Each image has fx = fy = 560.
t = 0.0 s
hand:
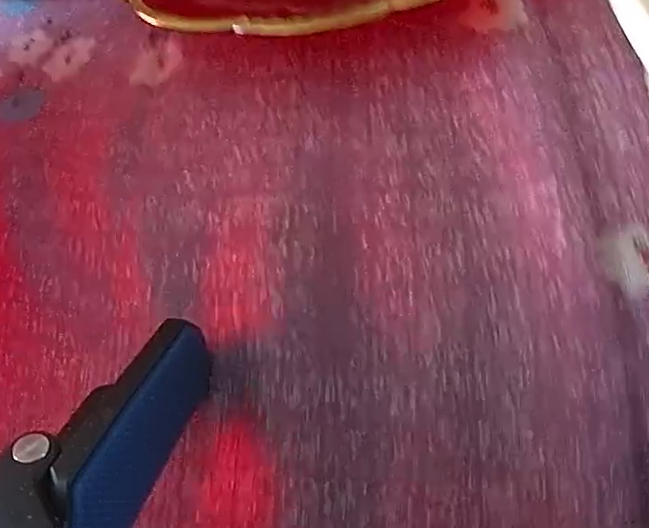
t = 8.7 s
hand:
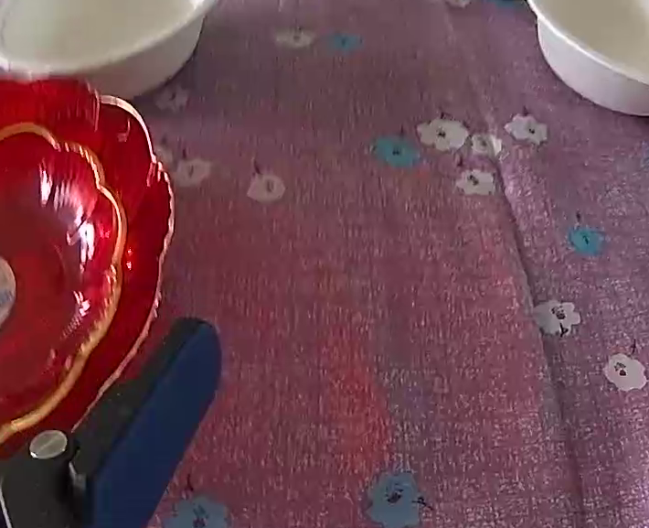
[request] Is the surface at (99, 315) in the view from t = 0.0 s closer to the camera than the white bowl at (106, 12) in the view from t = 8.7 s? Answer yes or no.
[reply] Yes
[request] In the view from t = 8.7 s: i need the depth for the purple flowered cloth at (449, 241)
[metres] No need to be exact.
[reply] 0.25m
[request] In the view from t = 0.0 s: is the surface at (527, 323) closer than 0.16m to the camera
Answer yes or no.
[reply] Yes
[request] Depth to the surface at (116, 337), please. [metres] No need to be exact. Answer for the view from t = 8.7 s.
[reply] 0.19m
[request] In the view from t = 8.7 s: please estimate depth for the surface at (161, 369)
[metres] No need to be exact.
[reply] 0.10m
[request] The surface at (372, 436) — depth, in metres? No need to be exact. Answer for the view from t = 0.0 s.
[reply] 0.11m
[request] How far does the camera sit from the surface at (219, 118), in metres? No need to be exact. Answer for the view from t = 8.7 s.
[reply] 0.29m
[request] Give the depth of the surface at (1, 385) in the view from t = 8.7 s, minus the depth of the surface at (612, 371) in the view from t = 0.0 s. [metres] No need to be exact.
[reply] 0.10m
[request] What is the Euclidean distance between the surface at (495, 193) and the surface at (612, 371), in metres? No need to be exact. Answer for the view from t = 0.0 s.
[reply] 0.05m
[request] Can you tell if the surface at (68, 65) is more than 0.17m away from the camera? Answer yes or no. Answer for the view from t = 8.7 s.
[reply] Yes
